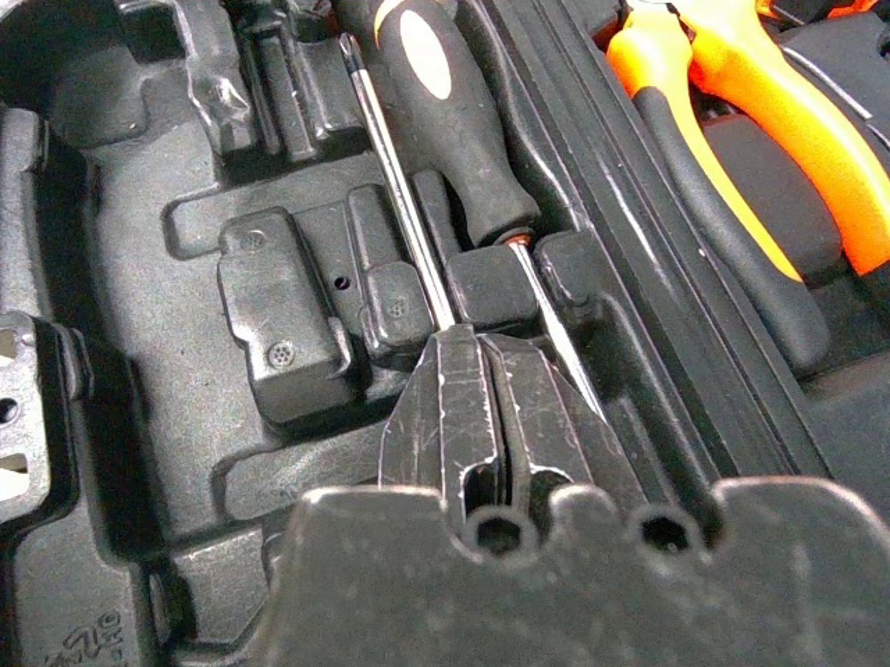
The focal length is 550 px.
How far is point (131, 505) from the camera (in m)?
0.108
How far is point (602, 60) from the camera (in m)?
0.134
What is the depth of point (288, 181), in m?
0.143
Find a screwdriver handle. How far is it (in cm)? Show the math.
Pixel: (437, 75)
Opposite edges: (415, 134), (493, 102)
Size in the image = sqrt((493 - 415)^2 + (134 - 102)^2) = 84 px
Real size: about 2.1 cm
Depth = focal length * real size / size in the image = 550 * 2.1 / 84 = 13.8 cm
